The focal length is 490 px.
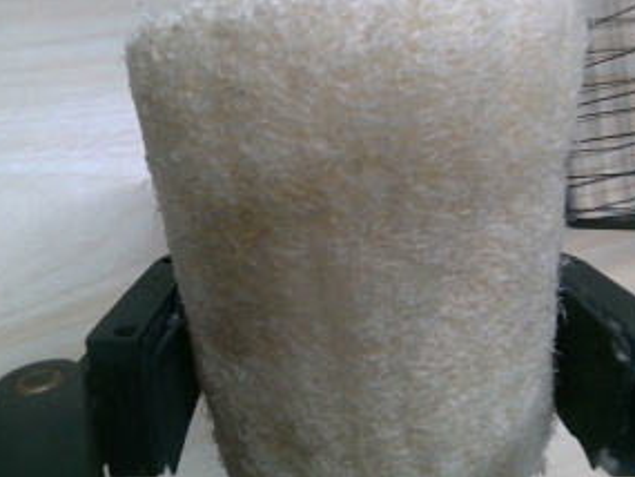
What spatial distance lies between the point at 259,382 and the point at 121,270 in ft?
0.36

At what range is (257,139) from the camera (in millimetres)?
53

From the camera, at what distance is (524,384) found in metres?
0.07

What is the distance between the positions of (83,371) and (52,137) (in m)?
0.11

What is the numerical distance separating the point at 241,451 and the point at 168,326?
22mm

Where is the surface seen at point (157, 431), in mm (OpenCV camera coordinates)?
(-23, 28, 70)

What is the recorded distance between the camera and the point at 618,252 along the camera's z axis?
0.21m

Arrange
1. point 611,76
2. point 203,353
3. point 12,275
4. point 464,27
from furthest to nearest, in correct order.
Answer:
point 611,76 > point 12,275 > point 203,353 > point 464,27

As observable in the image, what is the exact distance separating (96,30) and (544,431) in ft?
0.53

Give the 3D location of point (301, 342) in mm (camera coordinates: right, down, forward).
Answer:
(-2, 13, 61)

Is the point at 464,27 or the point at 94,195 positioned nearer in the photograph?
the point at 464,27

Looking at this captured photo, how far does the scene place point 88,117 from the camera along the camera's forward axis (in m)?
0.15

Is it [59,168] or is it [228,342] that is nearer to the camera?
[228,342]

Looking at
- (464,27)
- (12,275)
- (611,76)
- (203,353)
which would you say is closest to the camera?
(464,27)

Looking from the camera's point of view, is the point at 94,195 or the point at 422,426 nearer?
the point at 422,426

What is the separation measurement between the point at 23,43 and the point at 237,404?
13.6 centimetres

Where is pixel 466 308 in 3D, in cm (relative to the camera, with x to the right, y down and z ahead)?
(1.9, 0.9, 6.0)

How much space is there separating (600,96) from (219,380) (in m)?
0.21

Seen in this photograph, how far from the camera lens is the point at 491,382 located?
64mm

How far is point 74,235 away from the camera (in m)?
0.15

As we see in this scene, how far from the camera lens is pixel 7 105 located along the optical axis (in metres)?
0.15

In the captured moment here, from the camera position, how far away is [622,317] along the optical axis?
0.236 ft

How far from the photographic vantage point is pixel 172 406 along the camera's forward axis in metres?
0.07
